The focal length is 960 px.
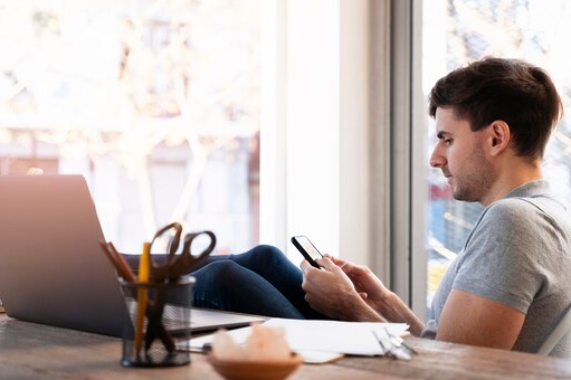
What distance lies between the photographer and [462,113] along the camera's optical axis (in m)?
2.17

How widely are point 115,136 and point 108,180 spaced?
0.58 ft

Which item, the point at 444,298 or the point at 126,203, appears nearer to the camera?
the point at 444,298

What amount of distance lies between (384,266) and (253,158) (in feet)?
2.52

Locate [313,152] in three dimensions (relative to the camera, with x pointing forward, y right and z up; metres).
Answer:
(4.00, 0.12, 0.16)

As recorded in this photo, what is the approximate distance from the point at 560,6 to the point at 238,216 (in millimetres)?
1595

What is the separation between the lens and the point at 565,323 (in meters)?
1.82

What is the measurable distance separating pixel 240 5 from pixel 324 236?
42.8 inches

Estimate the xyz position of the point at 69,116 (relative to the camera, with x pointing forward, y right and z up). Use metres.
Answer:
(3.77, -0.84, 0.28)

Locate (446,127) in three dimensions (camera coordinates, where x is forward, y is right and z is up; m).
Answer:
(2.21, 0.37, 0.14)

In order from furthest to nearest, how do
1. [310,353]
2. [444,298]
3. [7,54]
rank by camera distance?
[7,54], [444,298], [310,353]

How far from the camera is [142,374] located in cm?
120

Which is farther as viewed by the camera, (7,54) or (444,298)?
(7,54)

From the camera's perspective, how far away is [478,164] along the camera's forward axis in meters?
2.17

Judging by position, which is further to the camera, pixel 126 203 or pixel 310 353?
pixel 126 203

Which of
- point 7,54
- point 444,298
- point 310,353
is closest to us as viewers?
point 310,353

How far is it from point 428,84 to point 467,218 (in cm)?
57

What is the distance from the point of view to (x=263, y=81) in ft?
13.8

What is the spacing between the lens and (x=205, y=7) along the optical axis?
4.12 m

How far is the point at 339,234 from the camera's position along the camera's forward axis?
3.85 meters

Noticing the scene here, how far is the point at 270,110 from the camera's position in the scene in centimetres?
418

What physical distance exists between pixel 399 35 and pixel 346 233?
848 millimetres

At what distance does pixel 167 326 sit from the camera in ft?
4.16
